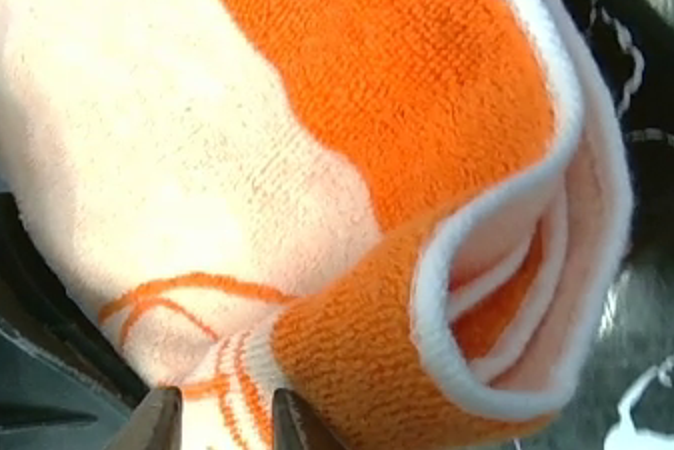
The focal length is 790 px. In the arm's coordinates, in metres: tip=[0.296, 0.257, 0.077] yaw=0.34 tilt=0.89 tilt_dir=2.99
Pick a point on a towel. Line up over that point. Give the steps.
Towel: at (291, 103)
Where the gripper would land: (265, 382)
Gap right in the picture ≈ -0.031 m (measured parallel to the ground, though from here the point appears right of the landing spot)
Gap up in the picture ≈ 0.043 m
Picture right, in the arm's axes = (cos(yaw), sin(yaw)) = (cos(0.34), sin(0.34)) = (0.943, 0.333)
Picture up, in the arm's axes = (-sin(yaw), cos(yaw)) = (-0.333, 0.943)
Move = gap right × picture right + gap up × picture up = -0.031 × (0.943, 0.333) + 0.043 × (-0.333, 0.943) = (-0.044, 0.030) m
New position = tip + move = (0.296, 0.257) + (-0.044, 0.030) = (0.252, 0.287) m
Length of the move = √((-0.044)² + 0.030²) = 0.053 m
Already lined up (within 0.02 m)? 0.053 ≥ 0.02, so no
